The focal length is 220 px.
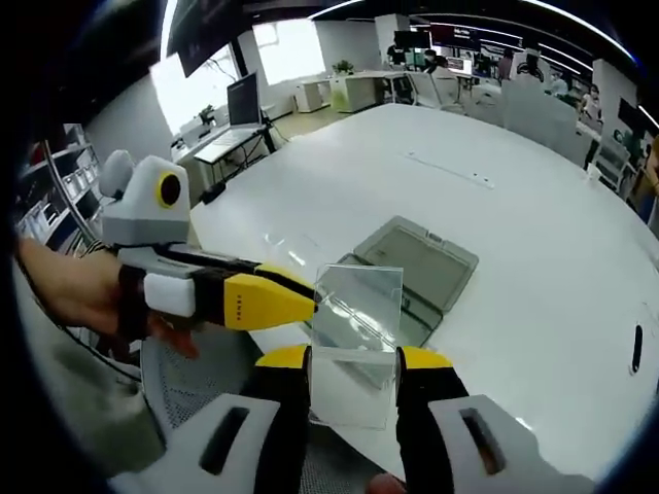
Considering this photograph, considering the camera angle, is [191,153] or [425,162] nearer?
[425,162]

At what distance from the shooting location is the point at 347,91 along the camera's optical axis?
3.130 metres

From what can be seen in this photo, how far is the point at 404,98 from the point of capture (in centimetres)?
338.5

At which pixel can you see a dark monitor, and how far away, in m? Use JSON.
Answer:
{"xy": [243, 100], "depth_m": 0.685}

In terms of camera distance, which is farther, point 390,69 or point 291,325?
point 390,69

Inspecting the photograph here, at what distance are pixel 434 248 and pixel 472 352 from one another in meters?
0.172

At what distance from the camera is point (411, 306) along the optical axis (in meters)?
0.278

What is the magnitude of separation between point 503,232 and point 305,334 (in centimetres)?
40.5

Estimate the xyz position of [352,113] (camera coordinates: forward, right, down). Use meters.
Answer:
(3.514, 0.106, -2.585)

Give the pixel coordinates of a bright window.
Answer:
(291, 49)

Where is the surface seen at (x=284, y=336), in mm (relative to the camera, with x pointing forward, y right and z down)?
(295, -93, 128)

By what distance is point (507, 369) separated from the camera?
0.655ft

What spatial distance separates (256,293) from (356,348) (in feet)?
0.201

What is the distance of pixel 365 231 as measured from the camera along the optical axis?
40.5 centimetres

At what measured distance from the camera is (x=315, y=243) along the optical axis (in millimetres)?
406

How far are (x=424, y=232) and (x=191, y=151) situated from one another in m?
2.185

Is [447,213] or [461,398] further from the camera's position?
[447,213]

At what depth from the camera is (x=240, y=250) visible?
43.1 centimetres

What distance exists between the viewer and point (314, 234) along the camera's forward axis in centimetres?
42.2
